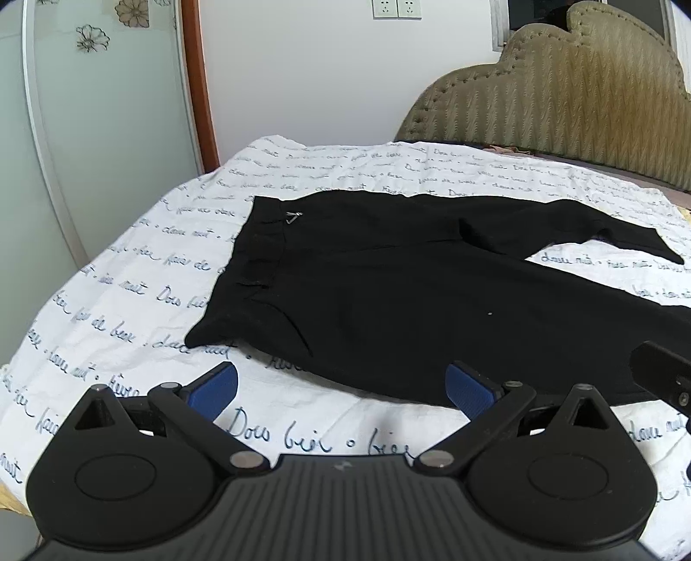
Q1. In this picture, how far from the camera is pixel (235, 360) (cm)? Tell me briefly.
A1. Pixel (235, 360) sits about 26.0 cm away.

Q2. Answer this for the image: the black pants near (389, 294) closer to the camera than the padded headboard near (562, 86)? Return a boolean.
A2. true

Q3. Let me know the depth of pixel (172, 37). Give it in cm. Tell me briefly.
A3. Close to 88.4 cm.

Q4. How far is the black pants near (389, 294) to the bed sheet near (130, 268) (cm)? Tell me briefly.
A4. About 35.0 cm, straight-line.

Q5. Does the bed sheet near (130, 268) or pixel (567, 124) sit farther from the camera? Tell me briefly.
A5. Looks like pixel (567, 124).

